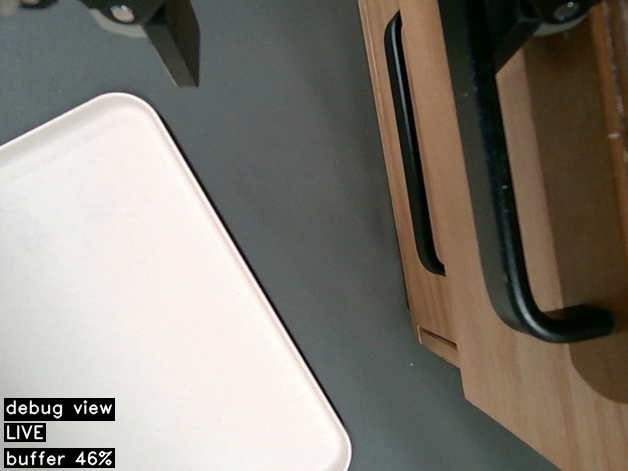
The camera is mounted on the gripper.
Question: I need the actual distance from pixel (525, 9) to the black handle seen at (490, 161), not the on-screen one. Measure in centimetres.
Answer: 3.7 centimetres

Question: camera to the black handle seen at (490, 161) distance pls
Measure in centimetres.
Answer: 12.2 centimetres

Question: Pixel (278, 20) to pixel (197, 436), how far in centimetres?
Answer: 36.7 centimetres

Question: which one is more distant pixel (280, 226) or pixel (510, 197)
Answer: pixel (280, 226)

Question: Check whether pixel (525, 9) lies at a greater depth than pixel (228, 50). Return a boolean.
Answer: false

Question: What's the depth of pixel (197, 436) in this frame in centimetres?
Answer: 37.3 centimetres

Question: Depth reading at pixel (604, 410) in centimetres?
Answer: 15.3 centimetres

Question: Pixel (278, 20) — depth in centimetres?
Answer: 39.2 centimetres

